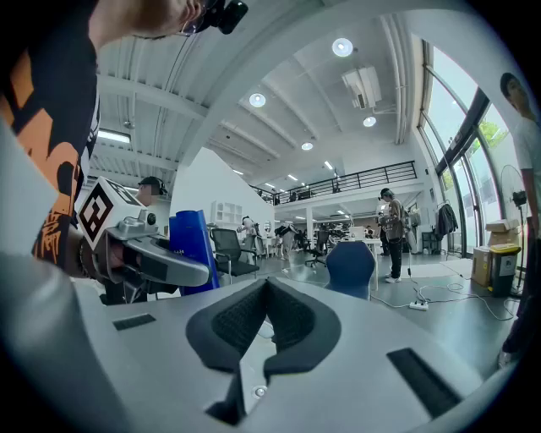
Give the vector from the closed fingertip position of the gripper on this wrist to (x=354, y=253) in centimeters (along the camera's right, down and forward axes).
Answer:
(81.0, 31.1, 92.9)

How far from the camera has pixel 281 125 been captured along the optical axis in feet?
17.913

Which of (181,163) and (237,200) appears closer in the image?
(181,163)

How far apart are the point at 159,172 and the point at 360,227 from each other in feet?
17.930

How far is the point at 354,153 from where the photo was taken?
5005 millimetres

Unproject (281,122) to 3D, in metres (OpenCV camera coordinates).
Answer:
(0.626, -4.362, 5.262)

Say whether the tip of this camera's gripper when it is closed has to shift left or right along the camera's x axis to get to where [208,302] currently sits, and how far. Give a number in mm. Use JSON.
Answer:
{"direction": "left", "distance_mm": 29}

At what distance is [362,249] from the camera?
3.300 feet

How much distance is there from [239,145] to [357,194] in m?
6.403

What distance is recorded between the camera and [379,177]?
4.342m

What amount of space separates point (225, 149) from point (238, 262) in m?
6.616

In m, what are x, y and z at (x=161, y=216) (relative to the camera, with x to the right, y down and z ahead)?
(-4.055, 0.096, 3.981)

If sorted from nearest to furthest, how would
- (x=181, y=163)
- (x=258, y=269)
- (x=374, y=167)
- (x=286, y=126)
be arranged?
(x=258, y=269)
(x=181, y=163)
(x=374, y=167)
(x=286, y=126)

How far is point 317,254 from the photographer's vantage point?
3319 mm

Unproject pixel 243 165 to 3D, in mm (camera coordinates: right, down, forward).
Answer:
(-1495, -2959, 7345)

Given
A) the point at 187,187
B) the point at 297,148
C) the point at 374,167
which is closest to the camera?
the point at 187,187

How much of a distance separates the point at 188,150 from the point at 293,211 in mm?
5577

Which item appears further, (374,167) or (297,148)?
(297,148)

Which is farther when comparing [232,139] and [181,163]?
[232,139]

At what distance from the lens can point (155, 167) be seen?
2.895m

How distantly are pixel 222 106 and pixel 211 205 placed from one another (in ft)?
8.759

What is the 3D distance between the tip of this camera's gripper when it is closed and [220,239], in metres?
2.012

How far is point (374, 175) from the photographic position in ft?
14.730

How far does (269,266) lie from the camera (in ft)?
11.156

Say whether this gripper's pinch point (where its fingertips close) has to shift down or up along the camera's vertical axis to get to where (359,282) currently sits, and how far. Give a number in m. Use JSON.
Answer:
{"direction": "down", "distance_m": 0.555}

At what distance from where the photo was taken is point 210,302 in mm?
63

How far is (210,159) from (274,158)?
193.72 inches
